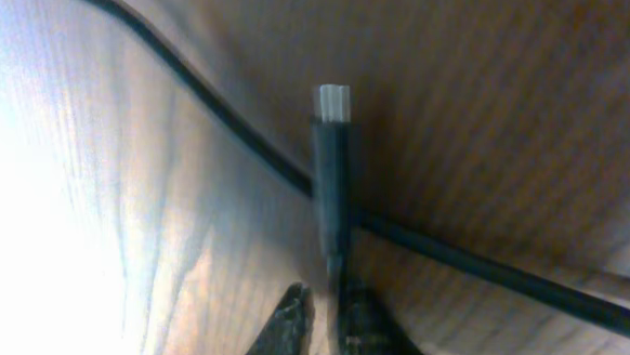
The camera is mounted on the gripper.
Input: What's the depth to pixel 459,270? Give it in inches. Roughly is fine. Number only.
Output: 3
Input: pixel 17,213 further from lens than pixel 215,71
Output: yep
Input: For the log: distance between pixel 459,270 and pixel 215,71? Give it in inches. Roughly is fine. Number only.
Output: 3
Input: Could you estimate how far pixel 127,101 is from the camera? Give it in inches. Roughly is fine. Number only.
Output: 5
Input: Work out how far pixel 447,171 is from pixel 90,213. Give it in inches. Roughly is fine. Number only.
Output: 7
